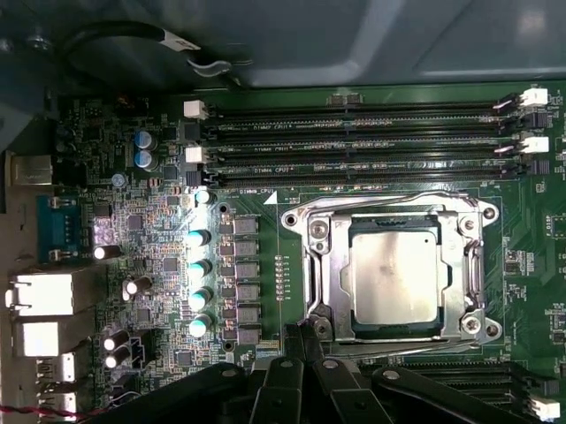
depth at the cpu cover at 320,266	163 millimetres
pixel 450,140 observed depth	164 millimetres
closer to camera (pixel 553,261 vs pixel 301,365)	Pixel 301,365
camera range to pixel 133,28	112 millimetres
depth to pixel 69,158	160 millimetres
